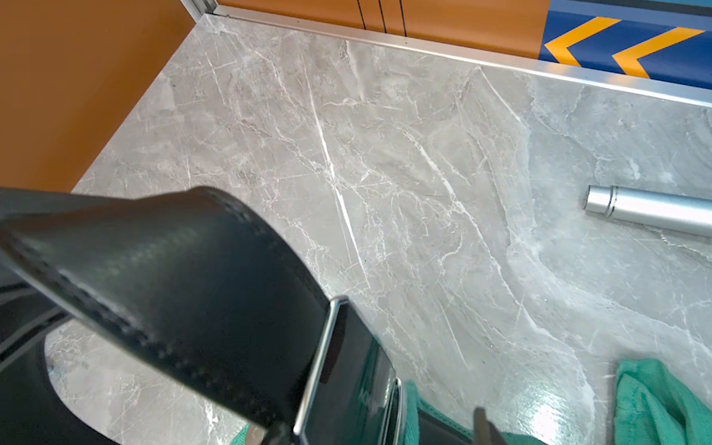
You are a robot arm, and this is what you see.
### Could you estimate how far pixel x=501, y=303 is from the camera (cm)? Use a full sentence.
In this image, the depth of pixel x=501, y=303 is roughly 38.7 centimetres.

### Could you estimate how far pixel x=532, y=222 is from the camera (cm)? Use a full sentence.
In this image, the depth of pixel x=532, y=222 is roughly 41.1 centimetres.

### Could you estimate how far pixel x=48, y=236 is from the camera (cm)? Use a full sentence.
In this image, the depth of pixel x=48, y=236 is roughly 7.5 centimetres.

### Could you estimate how far pixel x=621, y=362 is from the camera (cm)? Use a full sentence.
In this image, the depth of pixel x=621, y=362 is roughly 33.2 centimetres.

### Could you estimate how far pixel x=433, y=288 is from the camera (cm)? Use a full sentence.
In this image, the depth of pixel x=433, y=288 is roughly 41.1 centimetres.

### Could you estimate how far pixel x=477, y=161 is from the camera (cm)? Use a full sentence.
In this image, the depth of pixel x=477, y=161 is roughly 45.8 centimetres.

